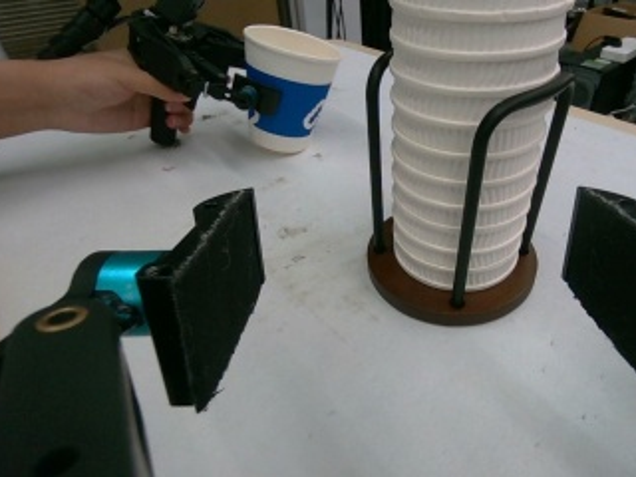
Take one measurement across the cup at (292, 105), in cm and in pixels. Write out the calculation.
Actual span ≈ 11.5 cm
Endpoints: (292, 30), (292, 152)
Span in pixels = 152 - 30 = 122 px
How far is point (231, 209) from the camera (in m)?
0.094
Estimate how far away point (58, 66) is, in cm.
33.3
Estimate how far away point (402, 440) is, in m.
0.193
